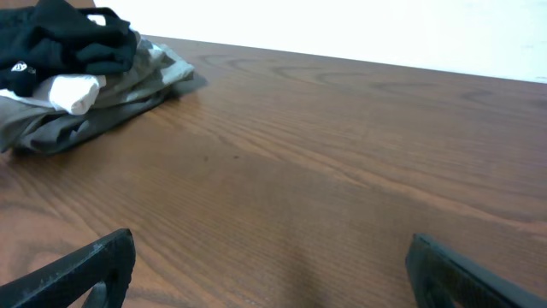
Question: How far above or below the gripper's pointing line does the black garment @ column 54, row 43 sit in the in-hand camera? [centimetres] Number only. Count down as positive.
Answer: -5.3

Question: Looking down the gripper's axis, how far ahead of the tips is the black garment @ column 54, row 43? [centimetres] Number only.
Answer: 30.5

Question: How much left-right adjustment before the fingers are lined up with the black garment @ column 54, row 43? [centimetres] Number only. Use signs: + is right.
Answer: -28.1

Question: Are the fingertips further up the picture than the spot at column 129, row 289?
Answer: yes

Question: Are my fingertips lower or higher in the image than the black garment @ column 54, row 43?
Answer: lower

